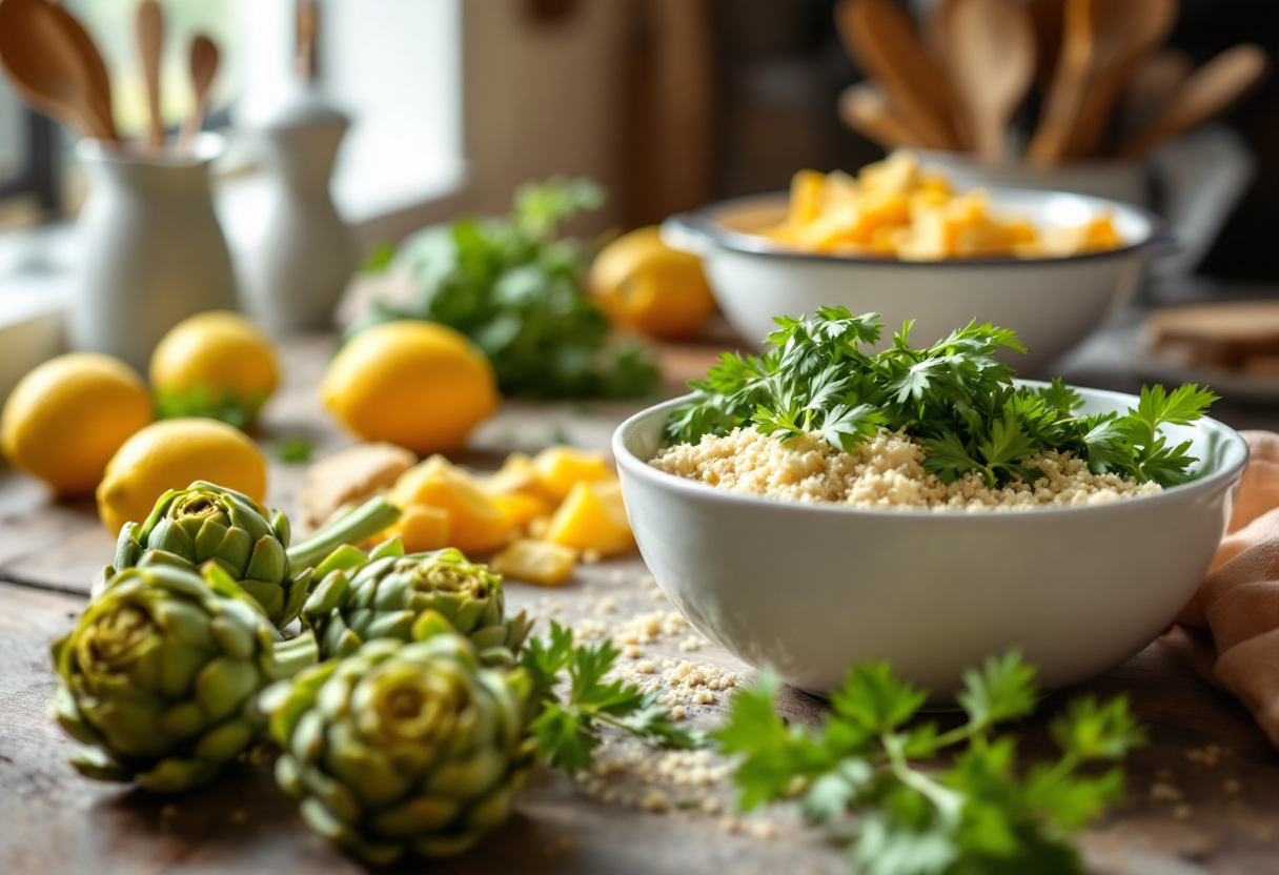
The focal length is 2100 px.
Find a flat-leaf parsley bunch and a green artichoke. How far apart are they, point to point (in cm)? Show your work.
Flat-leaf parsley bunch: at (931, 403), depth ≈ 81.6 cm
Green artichoke: at (240, 544), depth ≈ 82.3 cm
Offset across the image ≈ 27.6 cm
Depth offset = 82.3 - 81.6 = 0.7 cm
Total distance = √(offset across the image² + depth offset²) = √(27.6² + 0.7²) = 27.6 cm
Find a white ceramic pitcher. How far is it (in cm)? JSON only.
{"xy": [297, 218], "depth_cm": 141.8}
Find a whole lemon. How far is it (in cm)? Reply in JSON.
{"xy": [410, 386], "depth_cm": 112.7}
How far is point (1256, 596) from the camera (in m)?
0.84
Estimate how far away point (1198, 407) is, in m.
0.83
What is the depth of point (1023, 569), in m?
0.76
